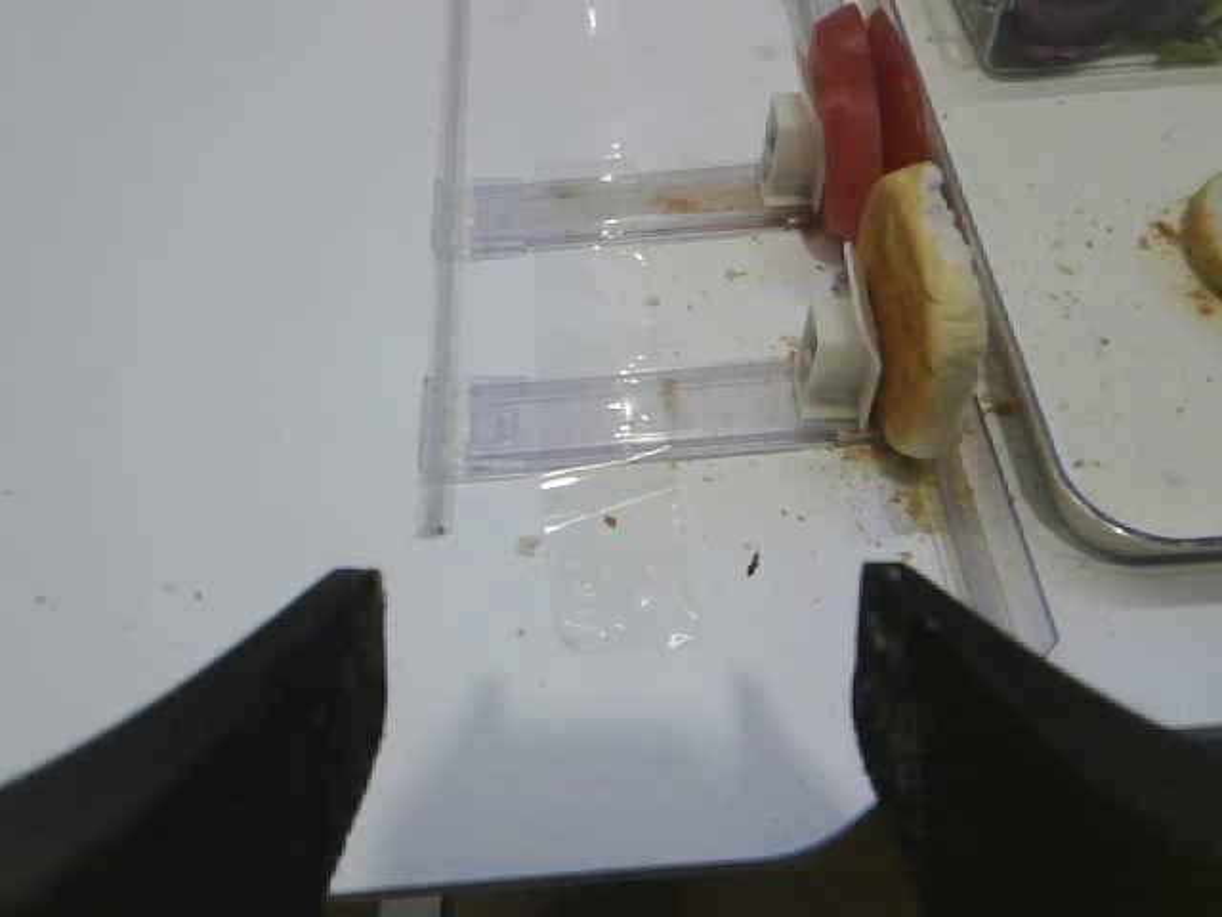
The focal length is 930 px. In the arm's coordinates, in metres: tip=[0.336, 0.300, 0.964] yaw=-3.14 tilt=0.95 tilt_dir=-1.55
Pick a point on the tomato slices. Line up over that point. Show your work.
Tomato slices: at (869, 113)
Where the gripper would land: (630, 840)
Error right in the image ≈ 0.083 m
Error up in the image ≈ 0.212 m
Image right, in the arm's axes = (cos(yaw), sin(yaw)) = (cos(-3.14), sin(-3.14)) = (-1.000, -0.002)
Image up, in the arm's axes = (-sin(yaw), cos(yaw)) = (0.002, -1.000)
Move = error right × image right + error up × image up = 0.083 × (-1.000, -0.002) + 0.212 × (0.002, -1.000) = (-0.083, -0.212) m
Goal = tip + move = (0.336, 0.300) + (-0.083, -0.212) = (0.253, 0.088) m
Length of the move = √((-0.083)² + (-0.212)²) = 0.228 m
Lined up before moving (within 0.02 m)? 0.228 ≥ 0.02, so no
